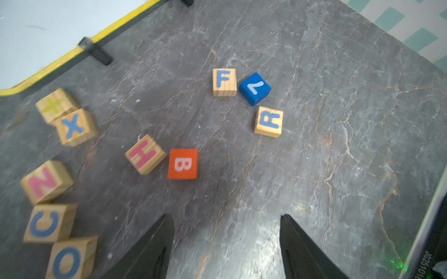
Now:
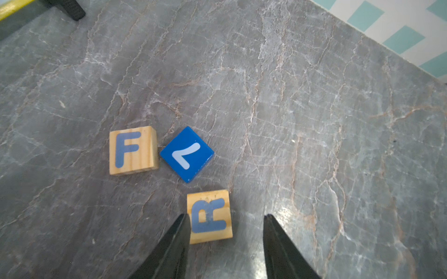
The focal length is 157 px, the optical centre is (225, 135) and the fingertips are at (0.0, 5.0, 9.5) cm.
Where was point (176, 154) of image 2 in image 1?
[249, 85]
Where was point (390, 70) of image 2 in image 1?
[402, 59]
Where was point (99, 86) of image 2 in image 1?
[201, 46]
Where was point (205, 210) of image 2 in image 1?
[268, 116]
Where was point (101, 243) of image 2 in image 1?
[203, 128]
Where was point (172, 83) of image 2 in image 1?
[244, 49]
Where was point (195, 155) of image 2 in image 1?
[261, 87]
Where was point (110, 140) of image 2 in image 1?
[213, 73]
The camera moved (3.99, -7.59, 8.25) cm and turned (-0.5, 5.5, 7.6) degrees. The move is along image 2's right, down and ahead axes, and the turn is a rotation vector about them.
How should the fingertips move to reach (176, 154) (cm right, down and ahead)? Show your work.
Match in image 1: (249, 85)
Lens distortion: small, but non-square pixels can throw off triangulation
Depth by eye ≈ 11.6 cm
Right of the camera = (x - centre x) · depth / focal length = (176 - 225) · 11.6 / 157 = -3.6 cm
Down from the camera = (y - centre y) · depth / focal length = (154 - 135) · 11.6 / 157 = 1.4 cm
Offset = (right, down, depth) - fingertips = (-3.6, 1.4, 11.6) - (0.0, 5.0, 9.5) = (-3.6, -3.6, 2.1) cm
If I closed now, would that point be between the fingertips? no
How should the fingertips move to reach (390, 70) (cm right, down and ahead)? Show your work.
Match in image 1: (402, 59)
Lens distortion: small
Without the rotation = (402, 59) rotated by (0.5, -5.5, -7.6) degrees = (362, 44)
Shift in x = 362 - 390 = -28 px
Pixels from centre = 362 - 225 = 137 px
Depth = (focal length · move right - pixels from centre · move ahead) / shift = (157 · 3.99 - 137 · 8.25) / (-28) = (626.43 - 1130.25) / (-28) = -503.82 / (-28) = 18.0 cm
Right of the camera ≈ 19.1 cm
Down from the camera ≈ -7.0 cm
Offset = (right, down, depth) - fingertips = (19.1, -7.0, 18.0) - (0.0, 5.0, 9.5) = (19.1, -12.0, 8.5) cm
If I closed now, would that point be between the fingertips? no
